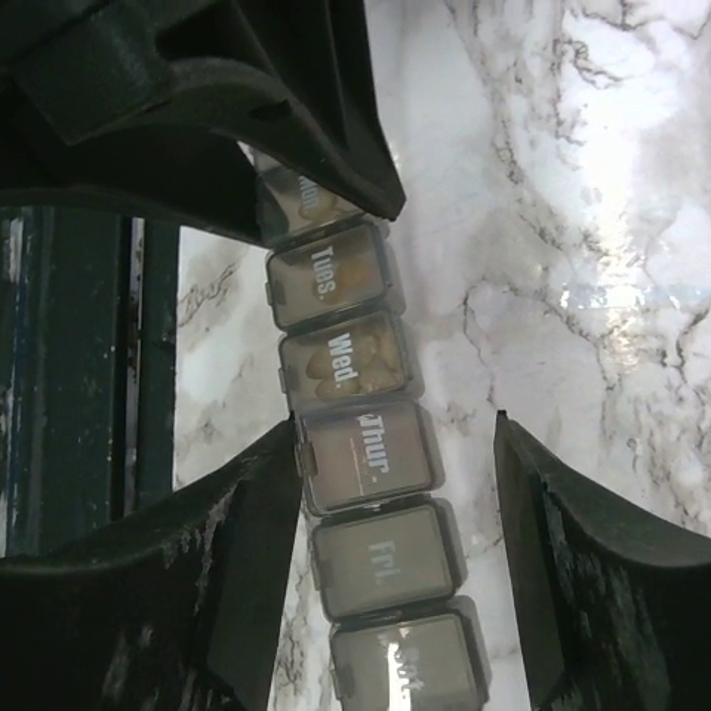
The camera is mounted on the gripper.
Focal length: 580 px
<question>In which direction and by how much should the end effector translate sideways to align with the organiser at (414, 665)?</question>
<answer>0.3 cm right.</answer>
